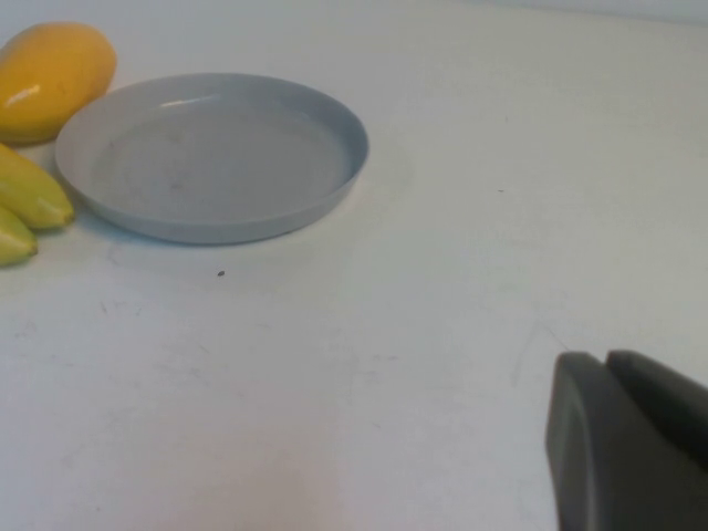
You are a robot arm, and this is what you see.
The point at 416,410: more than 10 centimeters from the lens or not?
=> yes
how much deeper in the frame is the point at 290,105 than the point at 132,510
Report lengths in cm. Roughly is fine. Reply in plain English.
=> Depth difference is 24 centimeters.
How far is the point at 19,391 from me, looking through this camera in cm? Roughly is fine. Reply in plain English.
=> 30 centimeters.
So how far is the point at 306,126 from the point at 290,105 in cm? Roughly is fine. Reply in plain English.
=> Straight line: 3 centimeters.
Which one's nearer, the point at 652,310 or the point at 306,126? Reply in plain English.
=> The point at 652,310 is closer to the camera.
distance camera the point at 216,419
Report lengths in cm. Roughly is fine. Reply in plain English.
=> Maybe 30 centimeters.
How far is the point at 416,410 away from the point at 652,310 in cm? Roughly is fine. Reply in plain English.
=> Looks like 16 centimeters.
